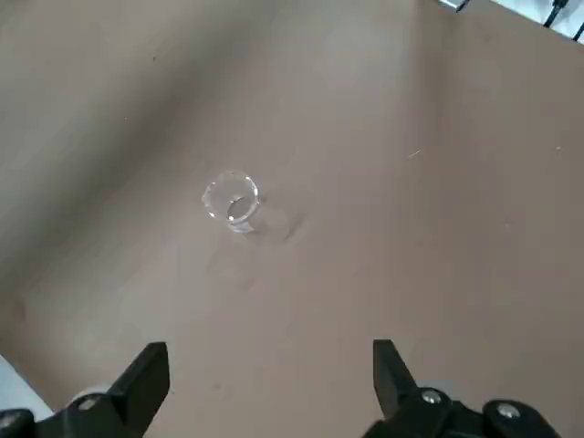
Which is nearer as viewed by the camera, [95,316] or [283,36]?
[95,316]

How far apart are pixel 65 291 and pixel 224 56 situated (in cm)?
32.0

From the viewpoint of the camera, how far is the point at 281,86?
1.332 feet

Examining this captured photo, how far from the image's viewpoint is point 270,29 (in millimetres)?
426

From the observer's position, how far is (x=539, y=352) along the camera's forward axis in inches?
12.50

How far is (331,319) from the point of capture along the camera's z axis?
0.340 m

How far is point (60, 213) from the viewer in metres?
0.393

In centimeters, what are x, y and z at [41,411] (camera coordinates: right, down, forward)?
(-24.0, 18.2, 33.4)

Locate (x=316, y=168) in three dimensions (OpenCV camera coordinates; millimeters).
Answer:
(24, -56, 379)

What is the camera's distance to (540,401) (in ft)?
1.012

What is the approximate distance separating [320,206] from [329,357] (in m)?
0.148

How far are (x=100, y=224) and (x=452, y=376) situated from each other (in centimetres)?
38.7

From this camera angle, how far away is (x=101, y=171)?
0.401 m

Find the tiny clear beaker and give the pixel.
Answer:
(232, 203)

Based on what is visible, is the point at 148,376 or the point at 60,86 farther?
the point at 60,86

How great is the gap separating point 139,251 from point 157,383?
270 millimetres

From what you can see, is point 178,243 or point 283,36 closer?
point 178,243

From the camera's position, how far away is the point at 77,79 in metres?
0.434
